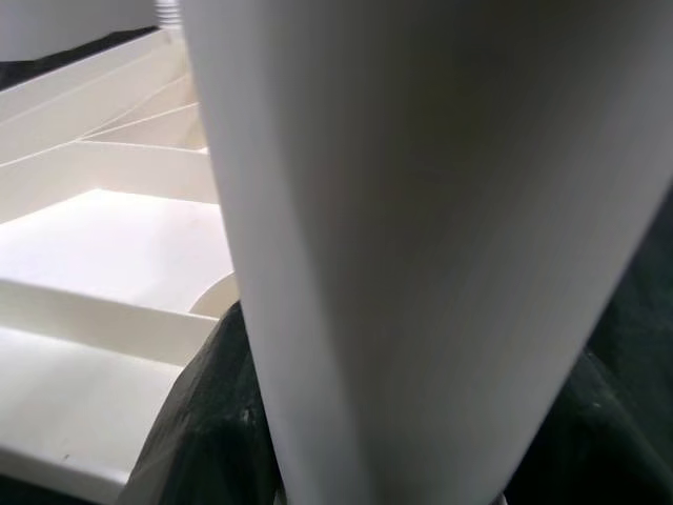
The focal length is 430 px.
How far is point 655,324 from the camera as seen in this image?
165 mm

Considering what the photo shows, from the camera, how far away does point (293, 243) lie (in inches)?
2.23

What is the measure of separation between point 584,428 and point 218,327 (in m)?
0.056

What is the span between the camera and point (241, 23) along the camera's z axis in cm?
4.6

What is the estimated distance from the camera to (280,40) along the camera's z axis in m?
0.045

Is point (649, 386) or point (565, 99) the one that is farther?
point (649, 386)

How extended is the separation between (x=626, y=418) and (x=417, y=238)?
0.039 m

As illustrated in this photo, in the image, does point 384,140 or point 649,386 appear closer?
point 384,140

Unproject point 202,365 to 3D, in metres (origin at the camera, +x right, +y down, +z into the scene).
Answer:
(-0.020, 0.018, 0.064)

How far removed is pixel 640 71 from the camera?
0.137ft

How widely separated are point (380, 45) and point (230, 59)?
18 mm

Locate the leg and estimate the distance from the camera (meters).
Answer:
(422, 210), 0.050 meters

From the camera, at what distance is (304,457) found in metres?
0.062

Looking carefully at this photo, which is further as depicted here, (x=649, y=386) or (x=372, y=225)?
(x=649, y=386)

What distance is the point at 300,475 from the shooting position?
2.50 inches

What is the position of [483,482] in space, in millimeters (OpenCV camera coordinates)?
(21, 34, 60)

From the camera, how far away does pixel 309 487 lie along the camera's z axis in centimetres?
6.3

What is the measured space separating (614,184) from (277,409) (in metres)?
0.054
